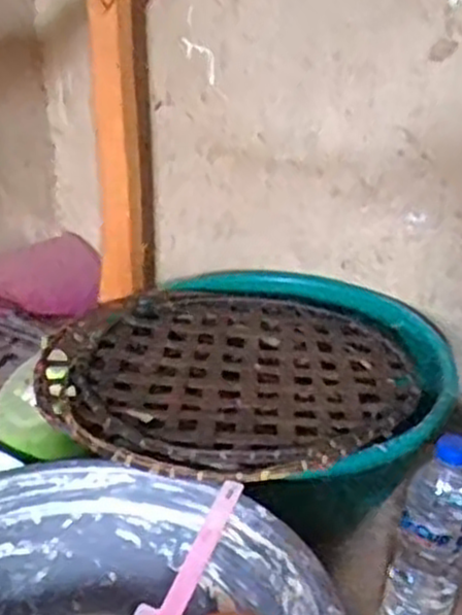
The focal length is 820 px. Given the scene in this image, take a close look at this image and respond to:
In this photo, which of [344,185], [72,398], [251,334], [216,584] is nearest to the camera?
[216,584]

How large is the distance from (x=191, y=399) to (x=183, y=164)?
46.7 centimetres

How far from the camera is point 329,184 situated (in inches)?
43.76

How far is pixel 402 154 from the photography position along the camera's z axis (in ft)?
3.452

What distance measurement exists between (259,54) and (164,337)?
388 mm

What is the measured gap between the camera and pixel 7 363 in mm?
1167

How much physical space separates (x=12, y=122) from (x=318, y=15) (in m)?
0.478

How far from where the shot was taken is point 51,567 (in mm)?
780

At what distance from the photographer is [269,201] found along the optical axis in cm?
116.5

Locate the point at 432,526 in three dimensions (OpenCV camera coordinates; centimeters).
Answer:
(18.0, 19.6, 72.2)

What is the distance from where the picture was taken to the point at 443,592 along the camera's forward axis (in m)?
0.779

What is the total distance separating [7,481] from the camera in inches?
29.07

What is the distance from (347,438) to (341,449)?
0.015 metres

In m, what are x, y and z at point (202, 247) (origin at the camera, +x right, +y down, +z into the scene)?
(-0.042, -0.087, 1.235)

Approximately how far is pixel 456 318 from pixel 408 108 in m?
0.278

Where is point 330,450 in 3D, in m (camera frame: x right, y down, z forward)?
(0.094, 0.135, 0.766)

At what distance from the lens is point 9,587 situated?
0.772 meters

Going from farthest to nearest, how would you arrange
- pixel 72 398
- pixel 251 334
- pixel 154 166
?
pixel 154 166, pixel 251 334, pixel 72 398

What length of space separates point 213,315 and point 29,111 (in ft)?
1.524

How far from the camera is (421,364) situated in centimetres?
95.5

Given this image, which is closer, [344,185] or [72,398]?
[72,398]

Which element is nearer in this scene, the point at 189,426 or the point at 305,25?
the point at 189,426

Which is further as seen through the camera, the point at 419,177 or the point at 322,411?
the point at 419,177
